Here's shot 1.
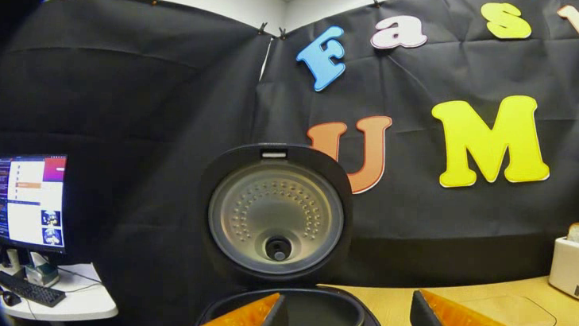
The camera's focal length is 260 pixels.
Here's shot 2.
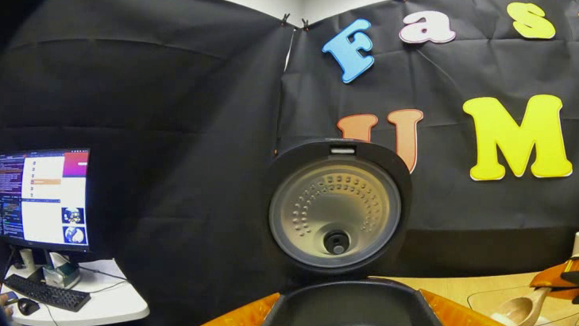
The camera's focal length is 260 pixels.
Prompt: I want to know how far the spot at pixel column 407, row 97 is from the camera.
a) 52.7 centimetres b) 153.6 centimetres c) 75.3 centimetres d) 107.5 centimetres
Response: c

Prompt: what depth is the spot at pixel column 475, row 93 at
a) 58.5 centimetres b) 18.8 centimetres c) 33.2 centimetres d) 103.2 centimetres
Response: a

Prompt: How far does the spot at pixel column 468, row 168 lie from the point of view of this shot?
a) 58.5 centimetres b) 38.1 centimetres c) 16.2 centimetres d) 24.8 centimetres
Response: a

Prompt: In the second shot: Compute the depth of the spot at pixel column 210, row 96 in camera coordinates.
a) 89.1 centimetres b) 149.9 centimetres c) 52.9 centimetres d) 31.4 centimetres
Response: a

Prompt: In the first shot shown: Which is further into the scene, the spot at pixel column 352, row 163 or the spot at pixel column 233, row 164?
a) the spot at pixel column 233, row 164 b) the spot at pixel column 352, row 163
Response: b

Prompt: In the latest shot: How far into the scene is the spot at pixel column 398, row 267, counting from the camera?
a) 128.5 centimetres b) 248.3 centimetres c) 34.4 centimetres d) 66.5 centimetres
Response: d

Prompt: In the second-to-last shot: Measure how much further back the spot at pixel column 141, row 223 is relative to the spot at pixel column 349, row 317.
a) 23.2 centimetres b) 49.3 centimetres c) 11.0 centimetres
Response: b

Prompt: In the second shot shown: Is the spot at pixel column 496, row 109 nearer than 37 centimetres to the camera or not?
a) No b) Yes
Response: a

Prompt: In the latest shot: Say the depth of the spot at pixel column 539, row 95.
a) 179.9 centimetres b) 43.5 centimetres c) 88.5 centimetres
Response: b

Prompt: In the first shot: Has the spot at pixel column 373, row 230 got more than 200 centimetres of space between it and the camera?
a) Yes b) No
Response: b

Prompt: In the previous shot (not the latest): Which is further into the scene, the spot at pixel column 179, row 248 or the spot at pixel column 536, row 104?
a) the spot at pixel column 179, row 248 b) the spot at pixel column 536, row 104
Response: a

